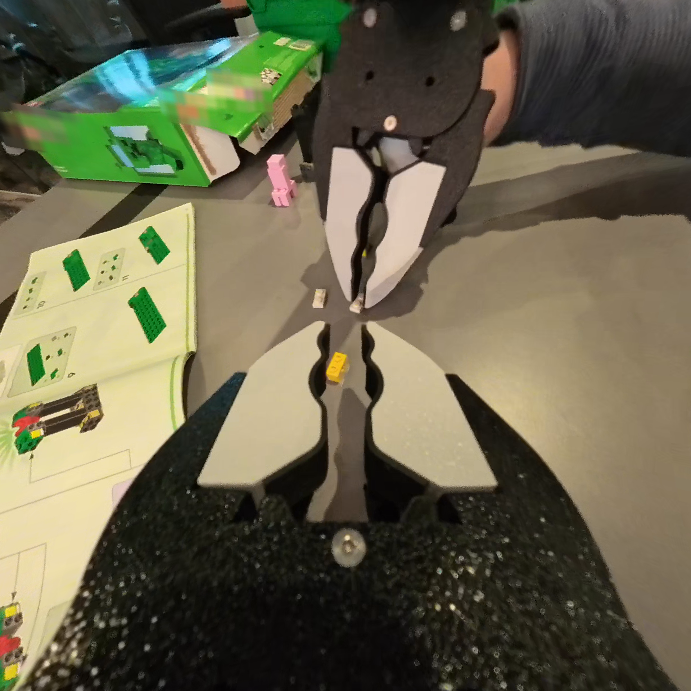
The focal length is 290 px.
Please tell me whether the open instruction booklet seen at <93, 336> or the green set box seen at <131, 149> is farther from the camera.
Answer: the green set box
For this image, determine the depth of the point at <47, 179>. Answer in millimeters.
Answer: 2058mm
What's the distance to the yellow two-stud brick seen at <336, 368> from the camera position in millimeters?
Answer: 180mm
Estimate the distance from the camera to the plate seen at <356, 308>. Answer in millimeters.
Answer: 208mm
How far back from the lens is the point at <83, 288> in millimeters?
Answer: 273mm
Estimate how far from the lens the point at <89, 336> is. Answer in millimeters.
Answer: 237mm
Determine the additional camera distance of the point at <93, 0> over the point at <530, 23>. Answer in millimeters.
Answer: 2066mm
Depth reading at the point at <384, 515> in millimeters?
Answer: 145mm
